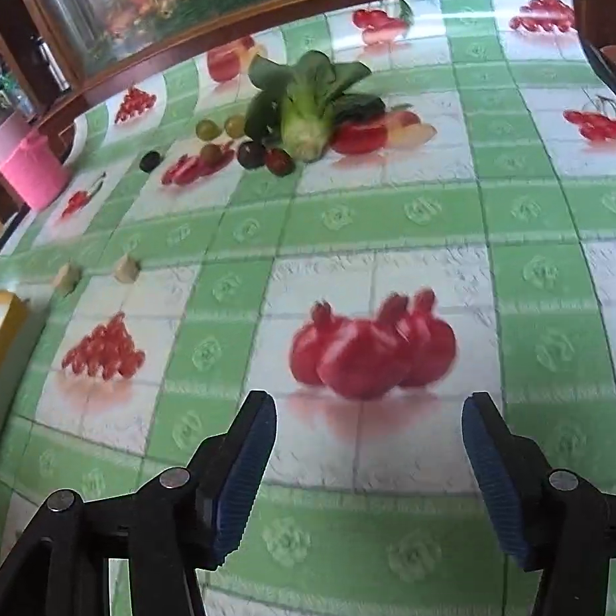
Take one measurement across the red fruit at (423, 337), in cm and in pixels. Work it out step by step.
Actual size: about 2.4 cm
Edges: (406, 338), (454, 336)
Size in pixels = sqrt((454 - 406)^2 + (338 - 336)^2) = 48 px
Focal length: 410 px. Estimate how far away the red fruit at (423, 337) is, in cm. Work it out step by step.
Distance from the camera = focal length * actual size / size in pixels = 410 * 2.4 / 48 = 20.5 cm
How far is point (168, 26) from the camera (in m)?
0.983
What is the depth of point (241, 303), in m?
0.246
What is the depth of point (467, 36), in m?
0.381
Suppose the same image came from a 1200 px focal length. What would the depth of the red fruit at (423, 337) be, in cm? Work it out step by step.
Distance from the camera = focal length * actual size / size in pixels = 1200 * 2.4 / 48 = 60.0 cm
